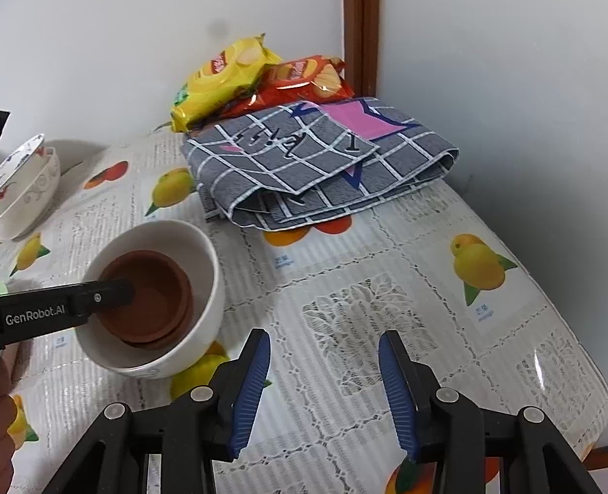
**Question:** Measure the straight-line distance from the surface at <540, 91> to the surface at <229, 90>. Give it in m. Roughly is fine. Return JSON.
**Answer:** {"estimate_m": 0.40}

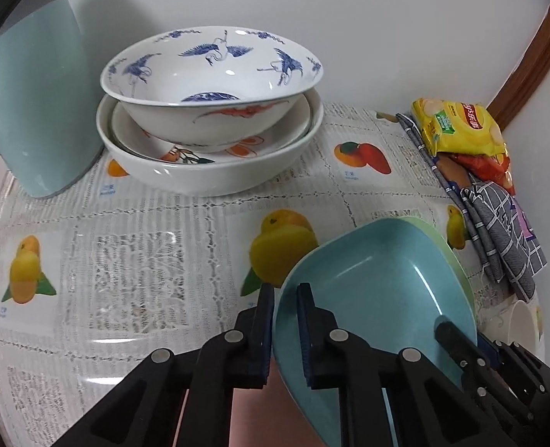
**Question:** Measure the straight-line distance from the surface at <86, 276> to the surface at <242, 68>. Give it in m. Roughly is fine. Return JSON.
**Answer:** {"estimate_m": 0.25}

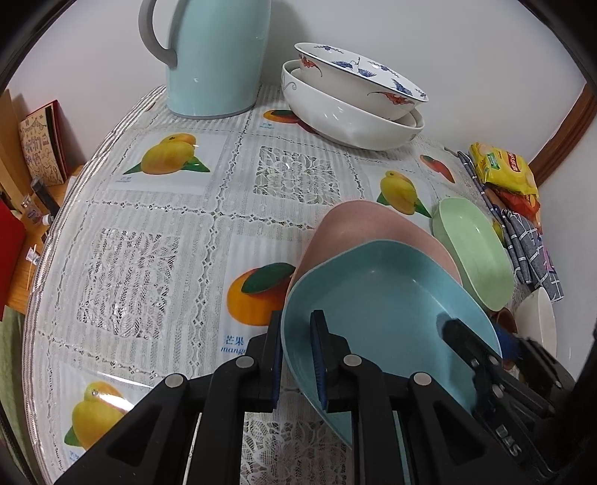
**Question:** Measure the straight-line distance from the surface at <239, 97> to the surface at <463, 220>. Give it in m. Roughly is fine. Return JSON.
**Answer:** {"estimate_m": 0.34}

